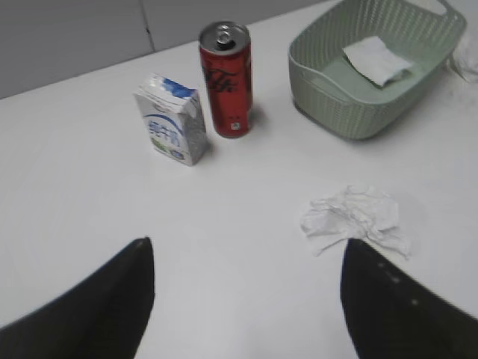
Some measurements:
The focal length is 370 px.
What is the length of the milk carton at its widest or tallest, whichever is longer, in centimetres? About 11.1 centimeters, I think.
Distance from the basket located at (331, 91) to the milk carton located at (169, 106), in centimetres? Straight line: 17.4 centimeters.
